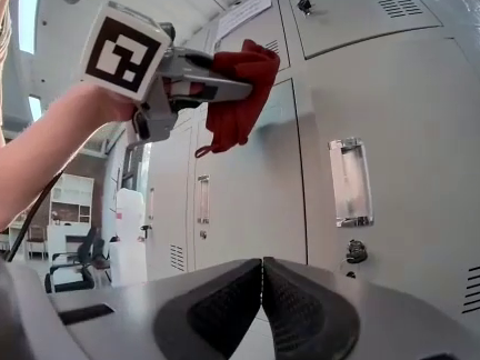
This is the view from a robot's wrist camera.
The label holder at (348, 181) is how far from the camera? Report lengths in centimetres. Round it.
Roughly 19 centimetres from the viewpoint.
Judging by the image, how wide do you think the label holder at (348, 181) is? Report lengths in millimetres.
About 41 millimetres, judging by the image.
